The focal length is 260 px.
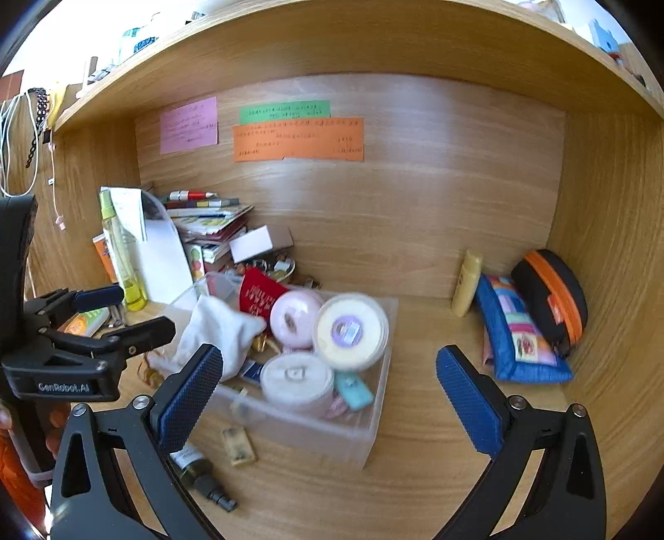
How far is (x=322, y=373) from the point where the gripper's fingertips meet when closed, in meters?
0.10

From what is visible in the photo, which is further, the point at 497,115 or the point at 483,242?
the point at 483,242

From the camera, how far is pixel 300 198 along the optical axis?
0.38 m

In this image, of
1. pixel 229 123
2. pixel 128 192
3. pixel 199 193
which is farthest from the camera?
pixel 199 193

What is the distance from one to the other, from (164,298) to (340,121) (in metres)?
0.40

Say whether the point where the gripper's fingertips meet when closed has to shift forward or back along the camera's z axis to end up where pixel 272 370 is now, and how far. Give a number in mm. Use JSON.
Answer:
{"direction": "forward", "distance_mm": 86}

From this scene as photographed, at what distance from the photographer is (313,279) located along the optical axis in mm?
437

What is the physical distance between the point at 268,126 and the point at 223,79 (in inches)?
4.18

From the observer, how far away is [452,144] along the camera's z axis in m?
0.29

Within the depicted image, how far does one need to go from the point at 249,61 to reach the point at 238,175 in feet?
0.68

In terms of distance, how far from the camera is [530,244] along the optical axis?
31.6cm

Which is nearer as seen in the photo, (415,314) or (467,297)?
(467,297)

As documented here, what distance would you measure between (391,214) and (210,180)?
12.34 inches

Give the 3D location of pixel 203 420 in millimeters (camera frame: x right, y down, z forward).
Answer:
(-130, 151, 216)

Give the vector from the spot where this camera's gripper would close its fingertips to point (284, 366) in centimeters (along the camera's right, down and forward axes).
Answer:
(-4.0, 4.5, 9.2)

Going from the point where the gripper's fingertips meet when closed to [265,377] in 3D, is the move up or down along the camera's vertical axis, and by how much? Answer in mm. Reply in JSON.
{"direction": "down", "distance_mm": 52}

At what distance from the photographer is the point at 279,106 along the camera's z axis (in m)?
0.31

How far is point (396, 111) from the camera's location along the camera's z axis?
11.26 inches

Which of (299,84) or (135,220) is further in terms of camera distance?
(299,84)

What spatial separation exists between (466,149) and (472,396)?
1.107ft

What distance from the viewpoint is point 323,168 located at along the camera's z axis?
0.35 m

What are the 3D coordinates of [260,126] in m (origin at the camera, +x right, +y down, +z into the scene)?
(-0.102, -0.229, 0.337)

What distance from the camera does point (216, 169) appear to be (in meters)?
0.39

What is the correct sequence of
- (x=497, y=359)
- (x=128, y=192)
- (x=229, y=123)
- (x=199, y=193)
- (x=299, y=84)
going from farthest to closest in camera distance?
1. (x=199, y=193)
2. (x=229, y=123)
3. (x=299, y=84)
4. (x=128, y=192)
5. (x=497, y=359)

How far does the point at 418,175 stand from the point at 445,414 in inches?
12.04

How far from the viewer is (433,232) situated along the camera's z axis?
0.36m

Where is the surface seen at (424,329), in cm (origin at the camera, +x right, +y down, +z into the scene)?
(13.9, 7.6, 34.4)
